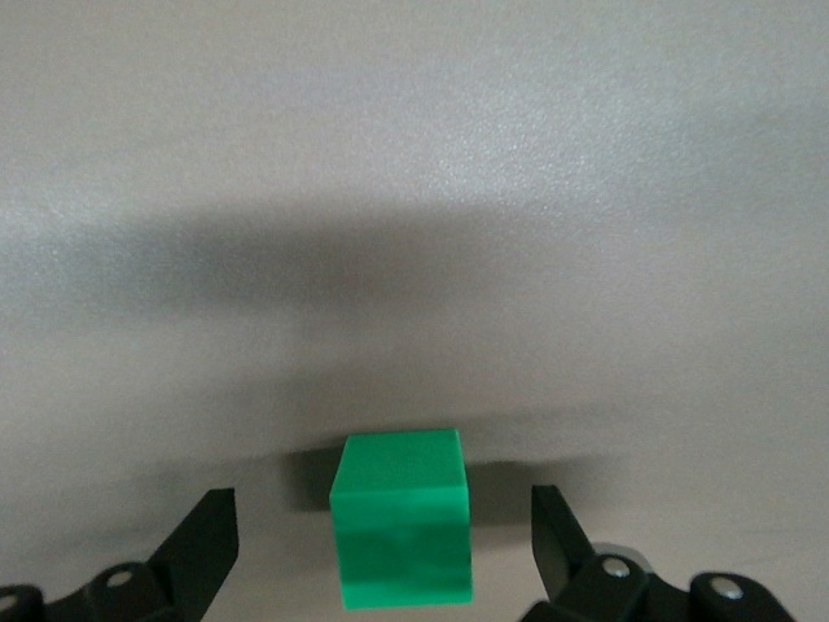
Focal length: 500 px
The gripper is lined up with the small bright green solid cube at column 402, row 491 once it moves 0.7cm right and 2.0cm up.
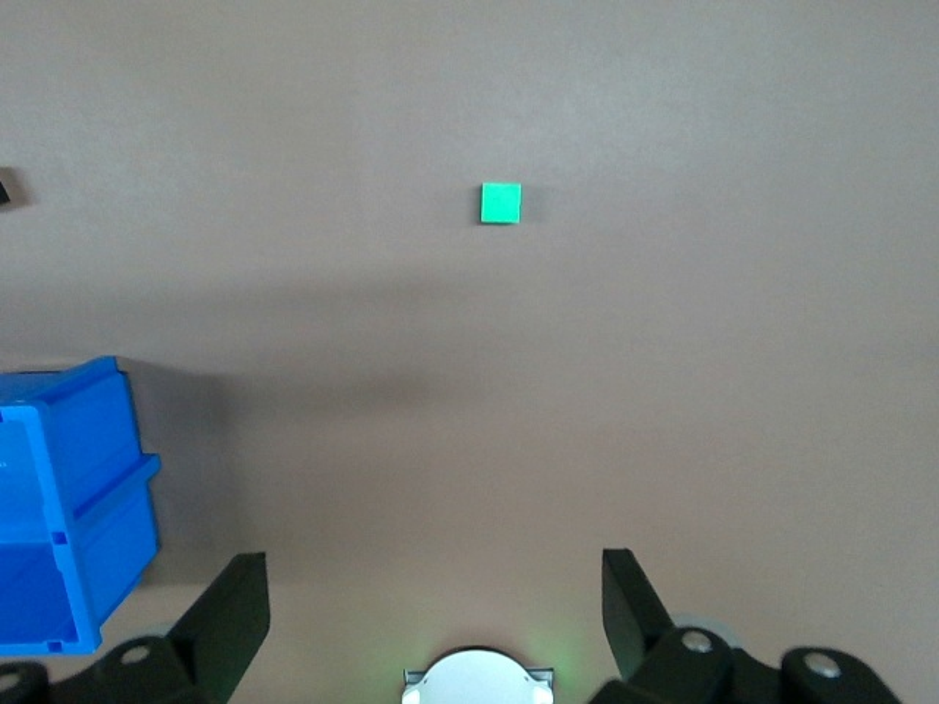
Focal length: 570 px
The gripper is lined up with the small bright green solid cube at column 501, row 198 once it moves 4.0cm right and 16.1cm up.
